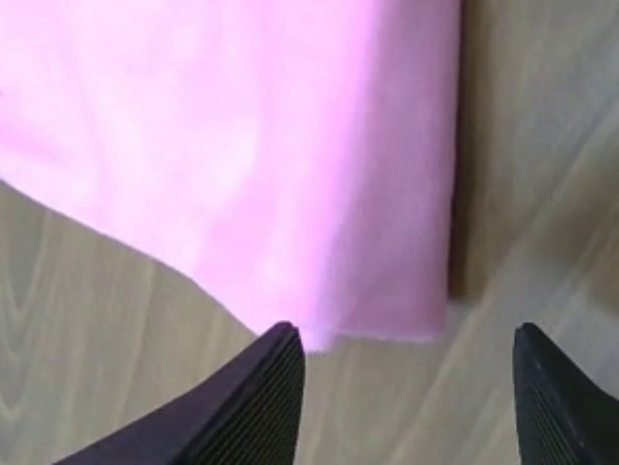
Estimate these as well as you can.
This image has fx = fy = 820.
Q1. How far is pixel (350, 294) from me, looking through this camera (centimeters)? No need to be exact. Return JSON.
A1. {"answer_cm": 16}

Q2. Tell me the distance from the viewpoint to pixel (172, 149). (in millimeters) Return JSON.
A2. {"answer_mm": 207}

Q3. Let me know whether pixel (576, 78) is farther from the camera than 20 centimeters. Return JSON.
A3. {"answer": false}

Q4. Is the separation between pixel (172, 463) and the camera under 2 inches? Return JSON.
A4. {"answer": false}

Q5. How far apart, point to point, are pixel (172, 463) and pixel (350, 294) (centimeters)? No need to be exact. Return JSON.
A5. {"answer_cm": 8}

